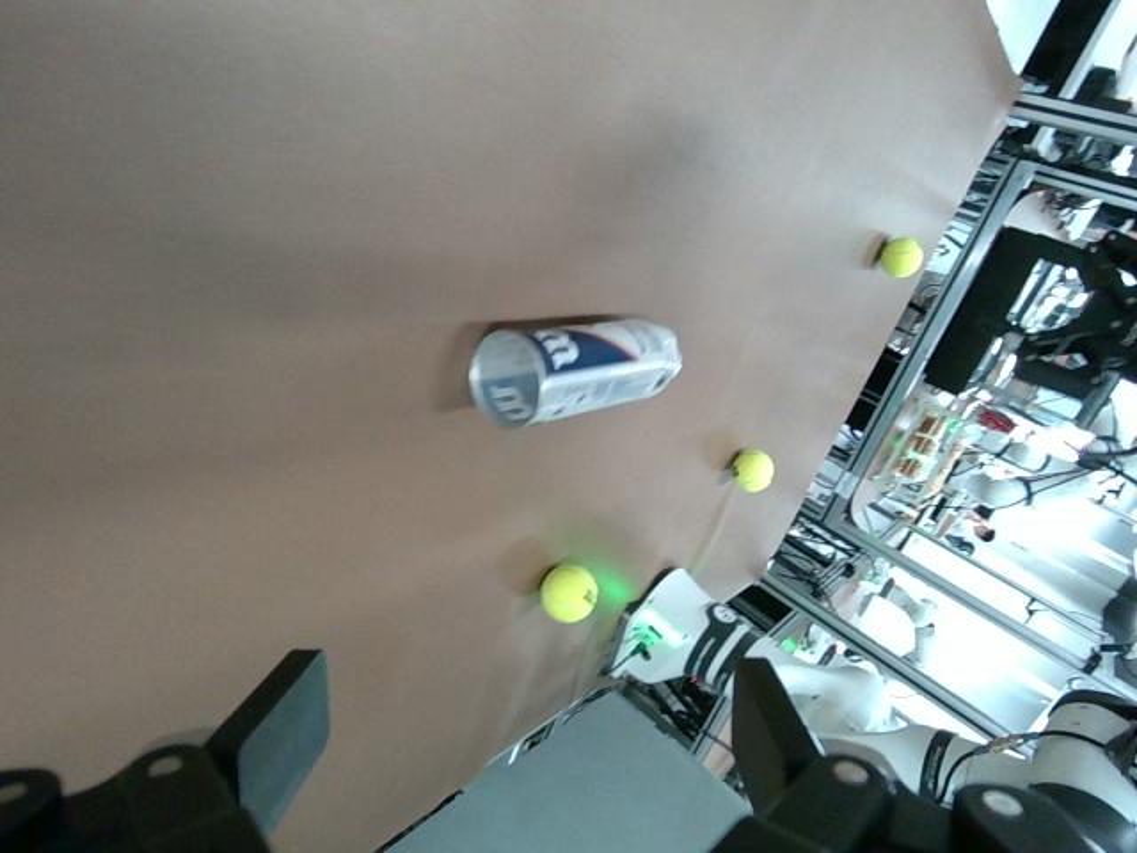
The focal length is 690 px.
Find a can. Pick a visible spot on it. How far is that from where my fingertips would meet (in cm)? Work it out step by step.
Where the fingertips would meet: at (530, 694), depth ≈ 16.4 cm
Can: at (572, 370), depth ≈ 54.6 cm
Forward = object depth - fingertip depth = 54.6 - 16.4 = 38.2 cm
Right of the fingertips ≈ 0.9 cm
Down from the fingertips ≈ -11.3 cm
Straight-line distance = √(forward² + right² + down²) = √(38.2² + 0.9² + (-11.3)²) = 39.8 cm
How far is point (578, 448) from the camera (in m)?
0.74
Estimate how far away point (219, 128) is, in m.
0.33
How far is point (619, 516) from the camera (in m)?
0.90
